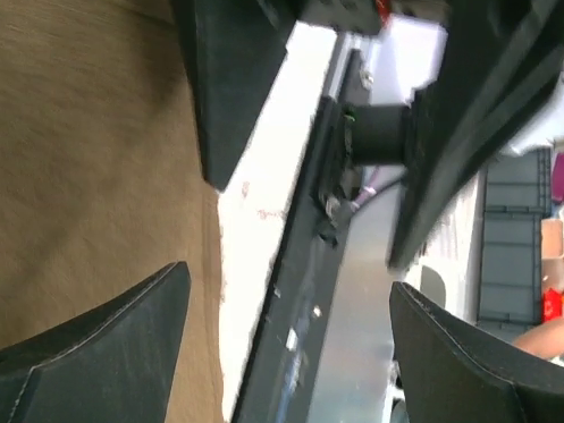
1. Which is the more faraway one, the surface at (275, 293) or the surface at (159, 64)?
Probably the surface at (275, 293).
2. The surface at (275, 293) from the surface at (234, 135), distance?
Around 185 millimetres.
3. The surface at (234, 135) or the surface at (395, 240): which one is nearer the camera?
The surface at (395, 240) is nearer the lens.
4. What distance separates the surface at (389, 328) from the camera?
It's 727 millimetres away.
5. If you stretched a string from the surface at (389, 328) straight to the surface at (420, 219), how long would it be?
My estimate is 647 millimetres.
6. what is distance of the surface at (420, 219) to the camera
126 millimetres or so.
